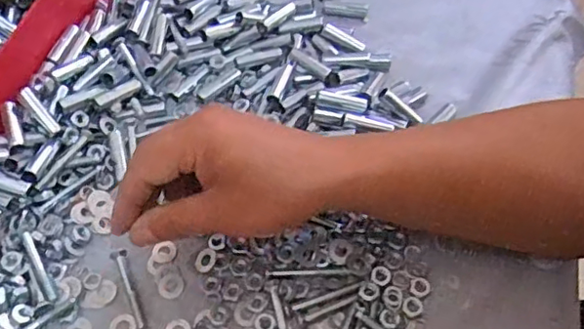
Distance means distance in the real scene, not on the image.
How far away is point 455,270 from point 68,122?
0.296m

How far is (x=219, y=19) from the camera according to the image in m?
0.502

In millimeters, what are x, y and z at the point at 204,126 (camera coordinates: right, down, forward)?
(-48, -21, 326)

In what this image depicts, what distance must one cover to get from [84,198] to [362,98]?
0.218 meters

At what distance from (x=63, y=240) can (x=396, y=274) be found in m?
0.226

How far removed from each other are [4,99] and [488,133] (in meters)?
0.337

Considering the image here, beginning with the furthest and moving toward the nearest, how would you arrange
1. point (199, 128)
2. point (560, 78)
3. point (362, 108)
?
point (560, 78), point (362, 108), point (199, 128)

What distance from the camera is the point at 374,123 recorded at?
1.452 feet

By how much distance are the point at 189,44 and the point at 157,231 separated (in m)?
0.197

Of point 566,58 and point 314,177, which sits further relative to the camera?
point 566,58

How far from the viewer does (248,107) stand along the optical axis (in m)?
0.469

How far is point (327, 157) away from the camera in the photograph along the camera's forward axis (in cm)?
34.3

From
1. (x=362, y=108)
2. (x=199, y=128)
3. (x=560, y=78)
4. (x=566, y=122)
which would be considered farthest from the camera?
(x=560, y=78)

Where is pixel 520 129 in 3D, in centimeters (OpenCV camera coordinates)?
(14.2, -2.2, 36.7)

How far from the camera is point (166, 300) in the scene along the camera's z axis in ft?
1.304

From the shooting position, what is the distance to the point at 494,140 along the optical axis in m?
0.361

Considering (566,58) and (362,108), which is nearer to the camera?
(362,108)

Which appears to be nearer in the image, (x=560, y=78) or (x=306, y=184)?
(x=306, y=184)

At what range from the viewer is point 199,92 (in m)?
0.480

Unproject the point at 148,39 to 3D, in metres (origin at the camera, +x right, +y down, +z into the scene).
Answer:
(-0.120, -0.105, 0.491)

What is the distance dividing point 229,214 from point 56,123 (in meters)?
0.174

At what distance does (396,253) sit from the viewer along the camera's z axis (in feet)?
1.335

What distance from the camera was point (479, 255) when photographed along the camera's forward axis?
0.408 metres
